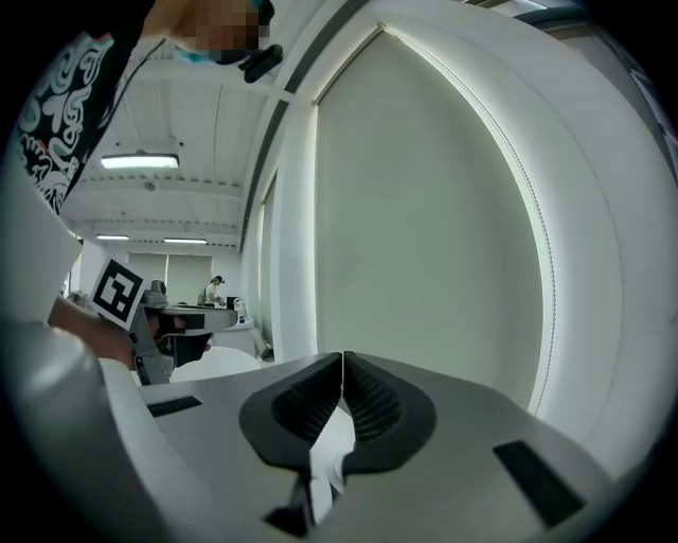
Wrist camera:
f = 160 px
- the spot at pixel 197,284 distance from lens: 166.3 inches.
- range the spot at pixel 482,294 to the spot at pixel 379,208: 14.3 inches.
- the spot at pixel 482,294 or the spot at pixel 428,241 farther away: The spot at pixel 428,241.
